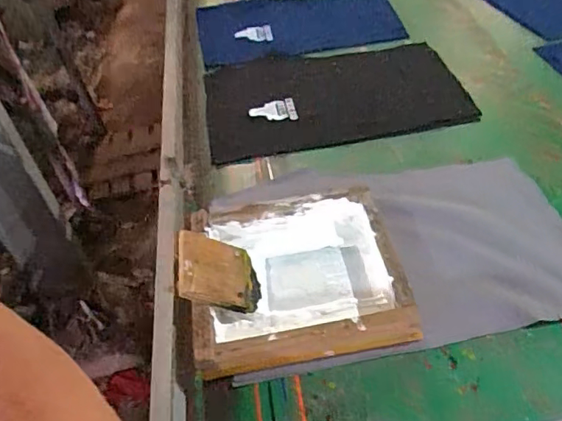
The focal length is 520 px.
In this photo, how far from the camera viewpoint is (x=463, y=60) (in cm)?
101.4

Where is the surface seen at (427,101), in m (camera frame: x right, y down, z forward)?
(0.289, -0.214, 1.018)

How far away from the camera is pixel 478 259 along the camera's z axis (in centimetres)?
65.3

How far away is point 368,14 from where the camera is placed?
1176 mm

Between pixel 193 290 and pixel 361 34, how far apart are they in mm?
775

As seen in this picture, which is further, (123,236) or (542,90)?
(123,236)

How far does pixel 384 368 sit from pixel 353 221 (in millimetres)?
236

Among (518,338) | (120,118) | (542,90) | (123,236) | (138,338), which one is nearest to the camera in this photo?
(518,338)

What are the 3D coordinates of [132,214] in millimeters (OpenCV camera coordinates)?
(-565, 17, 2039)

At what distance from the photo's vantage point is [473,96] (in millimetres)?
958

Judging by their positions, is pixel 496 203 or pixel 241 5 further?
pixel 241 5

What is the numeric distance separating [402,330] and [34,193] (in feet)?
3.49

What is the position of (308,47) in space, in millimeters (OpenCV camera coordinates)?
(66, -382, 1239)

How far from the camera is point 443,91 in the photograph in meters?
1.01

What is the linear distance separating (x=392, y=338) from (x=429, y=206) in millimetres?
241

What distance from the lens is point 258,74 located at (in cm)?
112.3

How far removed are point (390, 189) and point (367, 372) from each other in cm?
31.6

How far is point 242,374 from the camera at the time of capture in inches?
23.19

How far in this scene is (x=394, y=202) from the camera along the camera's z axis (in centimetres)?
76.8

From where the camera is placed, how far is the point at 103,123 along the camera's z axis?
2683 millimetres

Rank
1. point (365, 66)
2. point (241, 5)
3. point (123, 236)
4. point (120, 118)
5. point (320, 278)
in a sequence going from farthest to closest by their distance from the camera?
1. point (120, 118)
2. point (123, 236)
3. point (241, 5)
4. point (365, 66)
5. point (320, 278)

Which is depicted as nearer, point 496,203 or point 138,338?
point 496,203

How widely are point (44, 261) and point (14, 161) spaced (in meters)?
0.32
